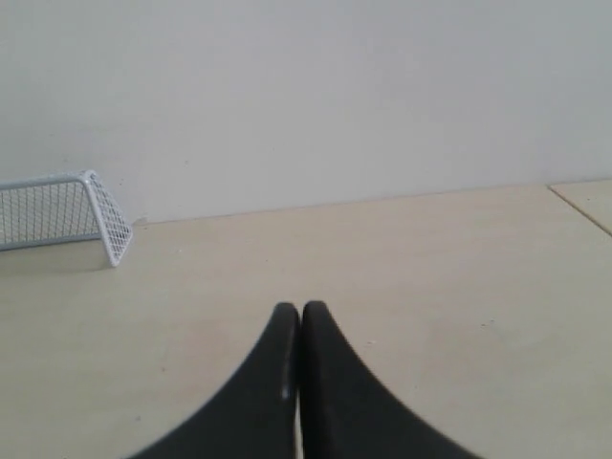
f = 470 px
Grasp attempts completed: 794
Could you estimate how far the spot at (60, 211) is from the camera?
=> 0.646 m.
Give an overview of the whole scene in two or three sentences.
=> A mostly bare, light tan surface stretches back to a plain pale grey wall. A white wire mesh object stands at the left, partly cut off by the edge of the photo. Dark, pointed gripper fingers meet at the bottom center.
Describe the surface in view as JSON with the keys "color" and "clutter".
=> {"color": "light tan", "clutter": "mostly empty"}
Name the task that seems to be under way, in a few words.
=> No clear task visible
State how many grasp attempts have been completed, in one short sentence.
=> 794 grasp attempts have been completed.
